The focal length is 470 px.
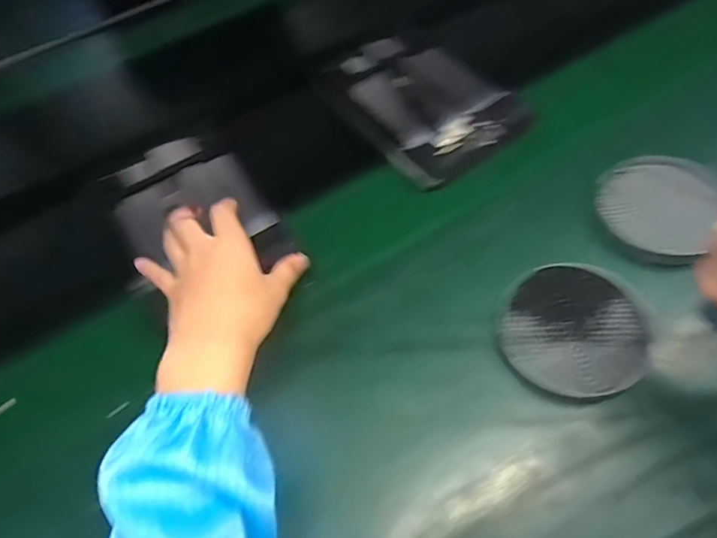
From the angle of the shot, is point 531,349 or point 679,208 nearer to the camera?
point 531,349

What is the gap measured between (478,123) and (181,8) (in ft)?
2.333

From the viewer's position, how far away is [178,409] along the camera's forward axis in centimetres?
27.3

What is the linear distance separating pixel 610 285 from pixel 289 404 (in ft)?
0.930

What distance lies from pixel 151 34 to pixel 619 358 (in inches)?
38.41

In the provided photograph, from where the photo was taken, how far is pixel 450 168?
0.494 metres

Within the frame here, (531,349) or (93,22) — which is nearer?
(531,349)

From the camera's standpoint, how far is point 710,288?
0.272 meters

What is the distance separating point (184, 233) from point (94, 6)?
730 mm

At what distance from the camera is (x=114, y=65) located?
92.8 cm

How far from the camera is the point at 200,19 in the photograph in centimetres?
93.2

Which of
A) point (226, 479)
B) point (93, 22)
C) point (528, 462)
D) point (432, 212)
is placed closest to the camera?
point (226, 479)

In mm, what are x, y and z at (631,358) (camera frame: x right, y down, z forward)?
(205, 67, 349)

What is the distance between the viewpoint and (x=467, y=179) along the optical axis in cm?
49.4

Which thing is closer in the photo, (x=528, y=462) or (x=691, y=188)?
(x=528, y=462)

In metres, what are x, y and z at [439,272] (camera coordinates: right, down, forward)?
(0.079, 0.003, 0.451)

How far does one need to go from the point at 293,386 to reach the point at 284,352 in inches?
1.20

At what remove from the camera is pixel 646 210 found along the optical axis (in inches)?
17.76

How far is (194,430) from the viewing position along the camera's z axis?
0.849 feet

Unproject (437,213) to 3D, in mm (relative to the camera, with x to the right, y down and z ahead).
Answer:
(81, -57, 480)

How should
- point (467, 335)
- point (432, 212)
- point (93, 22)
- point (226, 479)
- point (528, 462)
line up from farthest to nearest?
point (93, 22) > point (432, 212) > point (467, 335) > point (528, 462) > point (226, 479)

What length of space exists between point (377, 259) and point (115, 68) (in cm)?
77.9

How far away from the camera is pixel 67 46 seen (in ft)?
2.893
